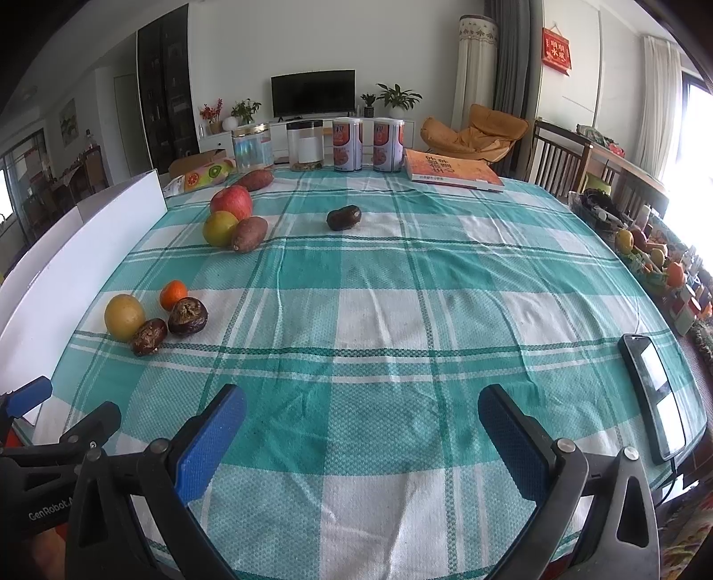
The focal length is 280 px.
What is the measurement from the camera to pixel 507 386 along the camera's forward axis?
0.188 metres

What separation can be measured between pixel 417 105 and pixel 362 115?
58.5cm

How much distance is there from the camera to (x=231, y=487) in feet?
0.436

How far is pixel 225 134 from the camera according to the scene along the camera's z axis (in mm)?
2270

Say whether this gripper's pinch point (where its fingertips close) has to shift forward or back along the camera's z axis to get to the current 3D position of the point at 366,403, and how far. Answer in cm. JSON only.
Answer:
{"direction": "forward", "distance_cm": 5.2}

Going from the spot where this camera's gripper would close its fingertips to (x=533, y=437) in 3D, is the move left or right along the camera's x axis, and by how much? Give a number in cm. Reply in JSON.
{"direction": "right", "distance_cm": 5.3}

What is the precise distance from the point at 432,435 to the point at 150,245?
47.4cm

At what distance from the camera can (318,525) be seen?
4.80 inches

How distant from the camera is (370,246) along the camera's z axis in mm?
326

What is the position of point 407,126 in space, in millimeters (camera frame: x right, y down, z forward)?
(469, -1829, 2315)

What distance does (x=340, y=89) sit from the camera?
2.127 metres

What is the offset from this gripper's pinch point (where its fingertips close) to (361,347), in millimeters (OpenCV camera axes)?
(-1, -4, 87)

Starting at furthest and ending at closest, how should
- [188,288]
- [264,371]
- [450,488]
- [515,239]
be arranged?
[515,239] → [188,288] → [264,371] → [450,488]

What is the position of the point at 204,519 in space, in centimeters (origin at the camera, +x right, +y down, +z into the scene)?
(-9.9, 13.4, 11.3)

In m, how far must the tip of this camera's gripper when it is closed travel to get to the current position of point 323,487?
0.077

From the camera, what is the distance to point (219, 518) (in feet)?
0.380

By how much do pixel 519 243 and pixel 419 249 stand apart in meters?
0.161

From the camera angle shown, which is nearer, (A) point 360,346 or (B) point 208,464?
(B) point 208,464

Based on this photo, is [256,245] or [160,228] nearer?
[256,245]

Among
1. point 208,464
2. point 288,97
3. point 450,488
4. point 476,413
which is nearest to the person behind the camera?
point 208,464

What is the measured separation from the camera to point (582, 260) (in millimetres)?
324

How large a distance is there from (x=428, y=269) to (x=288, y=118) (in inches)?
116.28

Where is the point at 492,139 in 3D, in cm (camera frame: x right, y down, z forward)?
(94.9, -120.2, 154.1)

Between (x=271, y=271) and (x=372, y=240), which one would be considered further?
(x=372, y=240)

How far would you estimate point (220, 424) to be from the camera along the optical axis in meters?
0.082

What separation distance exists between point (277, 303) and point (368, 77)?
291.6cm

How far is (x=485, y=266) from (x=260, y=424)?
28.5 cm
